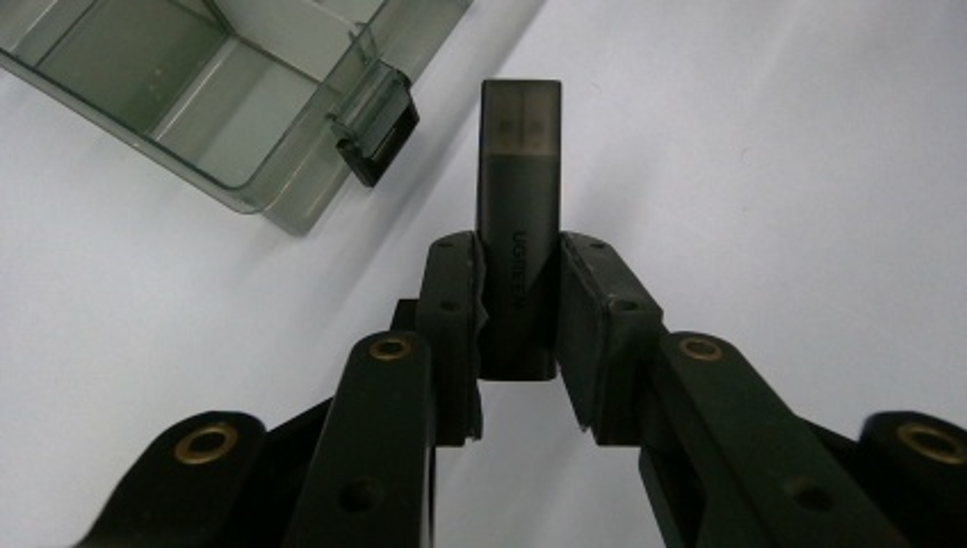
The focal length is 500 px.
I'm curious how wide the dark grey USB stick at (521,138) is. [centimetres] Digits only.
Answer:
1.5
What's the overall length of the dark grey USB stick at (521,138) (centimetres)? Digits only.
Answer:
5.5
